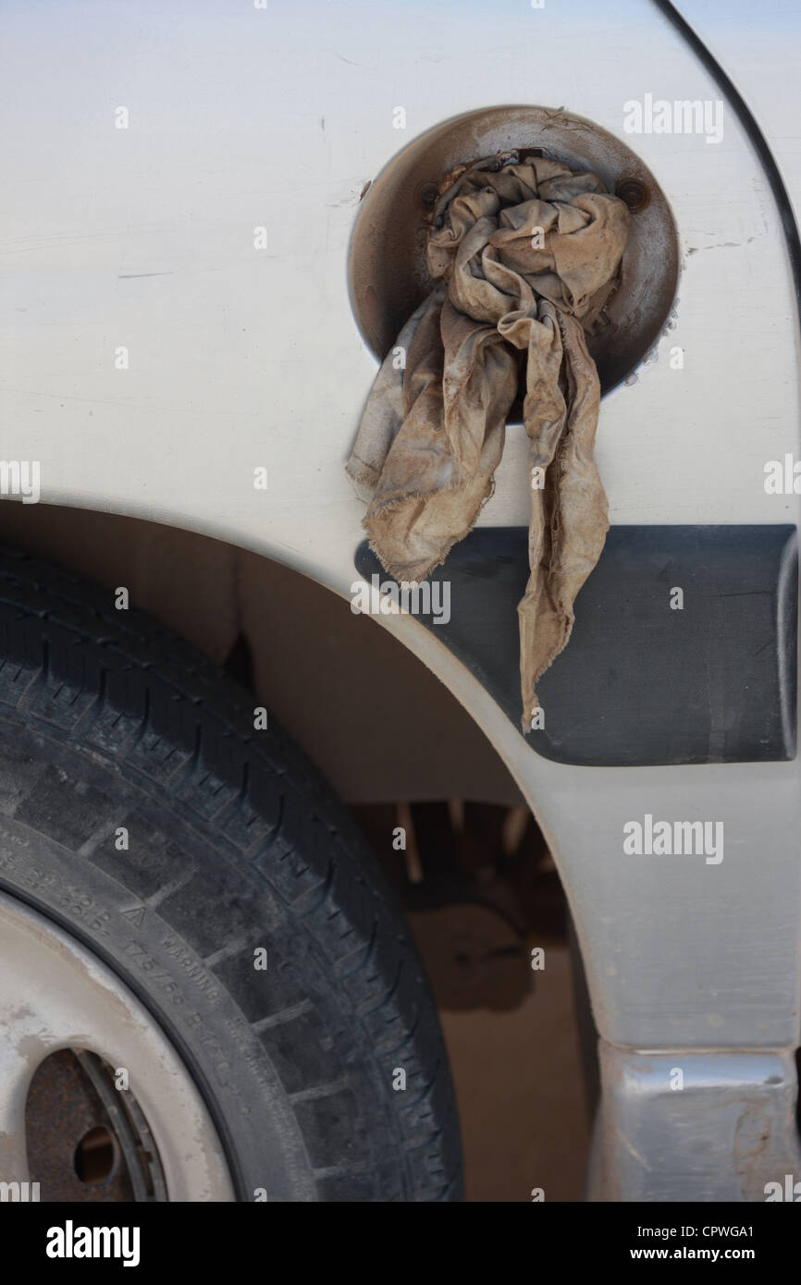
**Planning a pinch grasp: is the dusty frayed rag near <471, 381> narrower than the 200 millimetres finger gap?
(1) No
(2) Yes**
(2)

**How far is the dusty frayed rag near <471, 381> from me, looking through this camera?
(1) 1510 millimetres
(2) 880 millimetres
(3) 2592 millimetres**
(2)

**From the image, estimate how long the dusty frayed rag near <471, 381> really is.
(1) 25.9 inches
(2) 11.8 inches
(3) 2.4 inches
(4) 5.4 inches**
(2)

